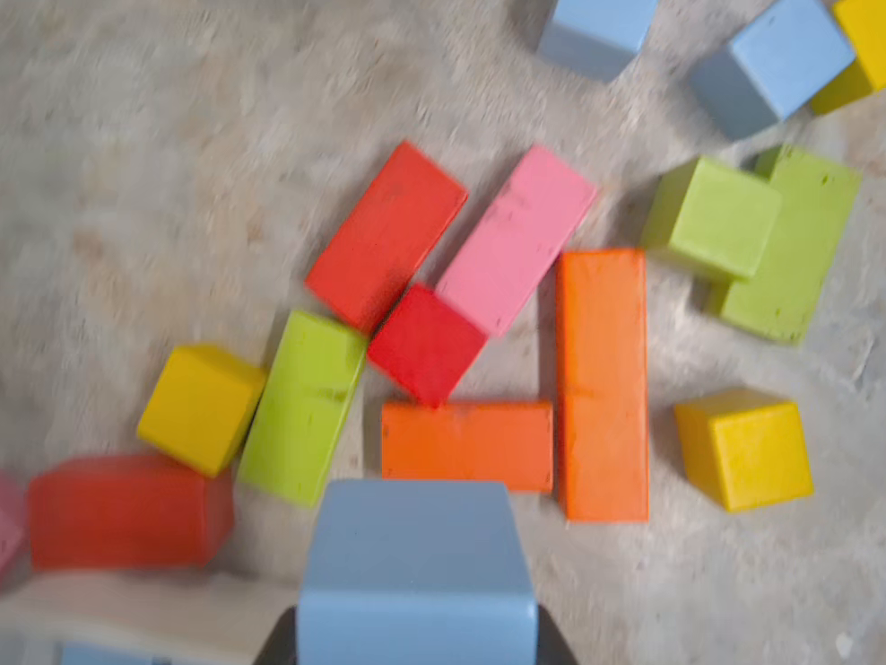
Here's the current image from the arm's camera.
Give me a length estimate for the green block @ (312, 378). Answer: 6 cm
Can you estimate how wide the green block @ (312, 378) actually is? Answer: 3 cm
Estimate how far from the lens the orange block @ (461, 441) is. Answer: 21 cm
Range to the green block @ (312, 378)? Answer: 21 cm
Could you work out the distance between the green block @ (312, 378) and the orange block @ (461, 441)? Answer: 5 cm
